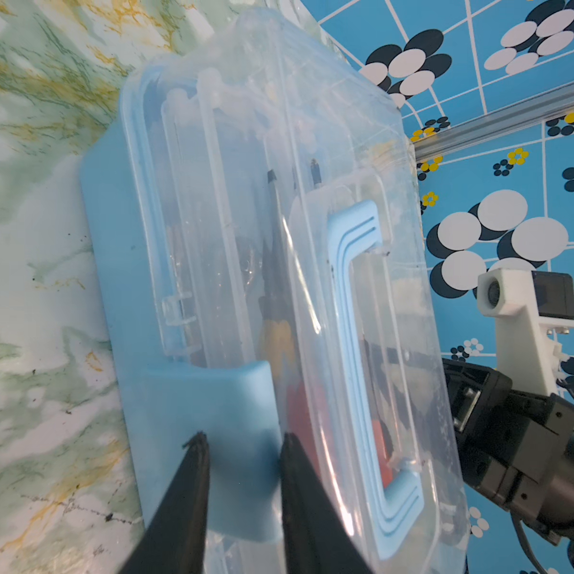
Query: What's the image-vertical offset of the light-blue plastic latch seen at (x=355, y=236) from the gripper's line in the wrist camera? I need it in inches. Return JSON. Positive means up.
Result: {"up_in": 1.6}
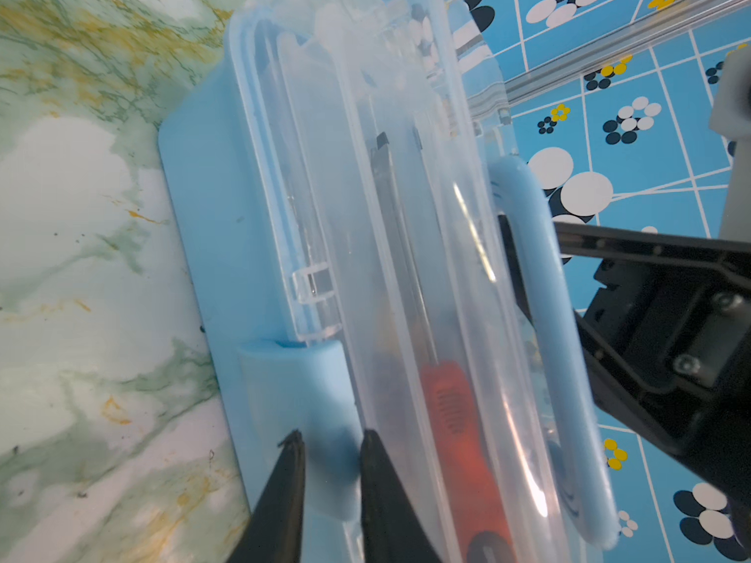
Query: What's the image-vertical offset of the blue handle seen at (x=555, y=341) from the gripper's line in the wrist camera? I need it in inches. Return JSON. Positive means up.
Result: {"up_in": 1.0}
